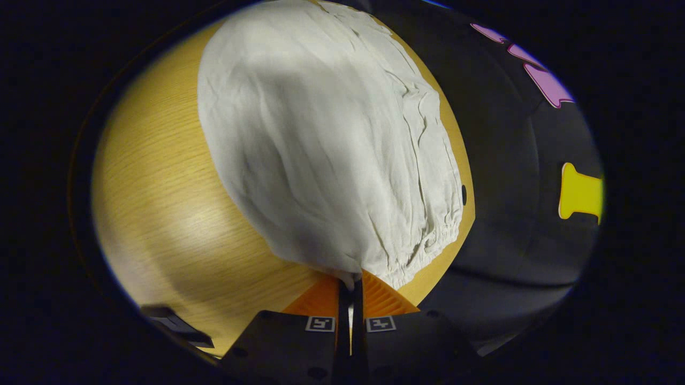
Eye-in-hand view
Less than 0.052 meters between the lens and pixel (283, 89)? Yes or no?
No.

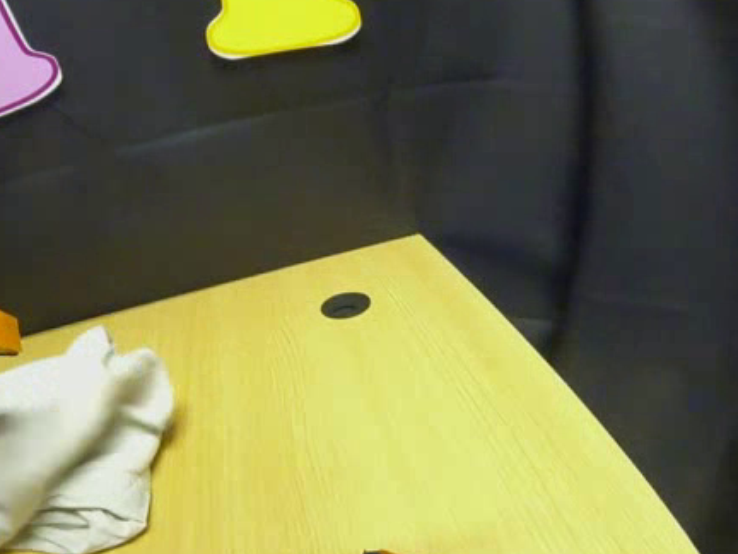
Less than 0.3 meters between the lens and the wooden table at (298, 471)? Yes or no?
No.

